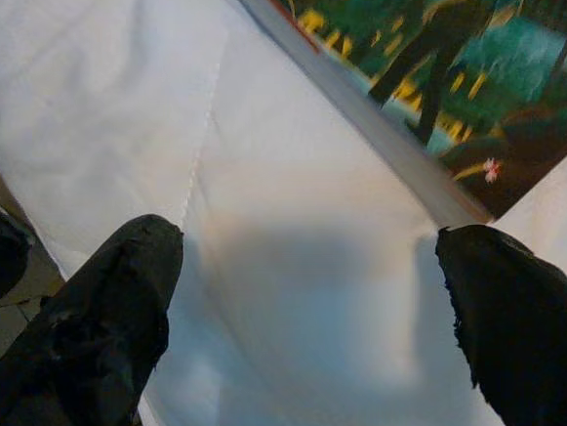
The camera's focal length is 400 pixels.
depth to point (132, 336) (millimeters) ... 71
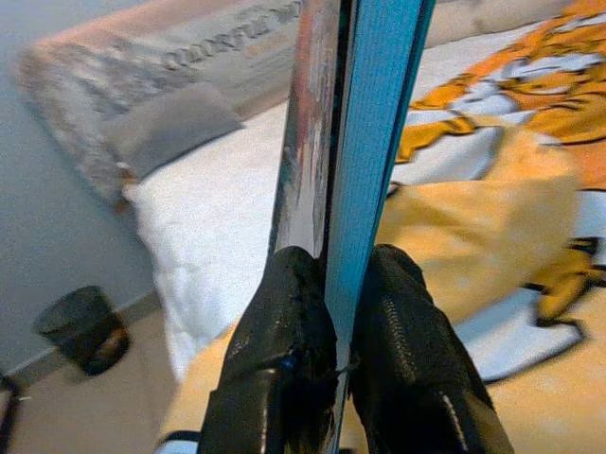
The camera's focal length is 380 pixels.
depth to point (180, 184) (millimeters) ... 871
